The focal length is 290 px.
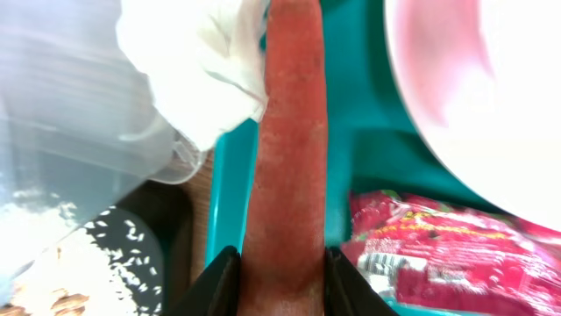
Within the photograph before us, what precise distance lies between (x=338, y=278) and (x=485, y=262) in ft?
0.329

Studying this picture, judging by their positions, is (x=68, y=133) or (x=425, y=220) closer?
(x=425, y=220)

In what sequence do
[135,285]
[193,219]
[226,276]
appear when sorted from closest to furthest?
[226,276]
[193,219]
[135,285]

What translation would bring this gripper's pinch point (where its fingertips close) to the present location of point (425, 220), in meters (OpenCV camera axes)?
(0.064, -0.007, 0.029)

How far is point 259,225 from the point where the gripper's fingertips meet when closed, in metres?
0.019

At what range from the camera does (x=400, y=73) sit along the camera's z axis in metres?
0.104

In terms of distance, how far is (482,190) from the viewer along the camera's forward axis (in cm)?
11.0

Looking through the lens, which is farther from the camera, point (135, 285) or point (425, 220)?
point (135, 285)

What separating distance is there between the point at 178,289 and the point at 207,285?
0.434 feet

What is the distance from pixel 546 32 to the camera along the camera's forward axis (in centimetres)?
10.5

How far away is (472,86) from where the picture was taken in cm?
11.4

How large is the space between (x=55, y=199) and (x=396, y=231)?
0.232 meters

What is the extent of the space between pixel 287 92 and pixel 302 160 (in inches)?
0.89

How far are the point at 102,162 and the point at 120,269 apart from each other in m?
0.087

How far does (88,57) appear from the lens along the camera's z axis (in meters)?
0.163

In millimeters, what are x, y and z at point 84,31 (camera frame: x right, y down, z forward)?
(-110, -71, 158)

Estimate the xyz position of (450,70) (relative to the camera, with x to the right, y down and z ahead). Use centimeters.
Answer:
(6.7, -3.5, 11.2)

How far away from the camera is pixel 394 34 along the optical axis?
3.95 inches

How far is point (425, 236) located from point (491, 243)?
27 millimetres

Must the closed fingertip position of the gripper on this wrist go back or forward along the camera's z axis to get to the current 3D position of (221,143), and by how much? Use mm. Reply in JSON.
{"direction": "forward", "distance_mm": 48}

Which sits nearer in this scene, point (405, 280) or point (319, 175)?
point (319, 175)

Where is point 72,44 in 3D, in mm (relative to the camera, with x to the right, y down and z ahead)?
(-121, -66, 163)

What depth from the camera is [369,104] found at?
131 millimetres

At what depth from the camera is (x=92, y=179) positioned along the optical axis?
0.192 m

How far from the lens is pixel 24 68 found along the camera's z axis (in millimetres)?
177

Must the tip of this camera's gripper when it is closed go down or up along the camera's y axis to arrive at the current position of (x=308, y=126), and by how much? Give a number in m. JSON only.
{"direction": "up", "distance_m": 0.044}

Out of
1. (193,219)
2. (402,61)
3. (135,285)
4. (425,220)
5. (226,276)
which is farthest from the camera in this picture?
(135,285)
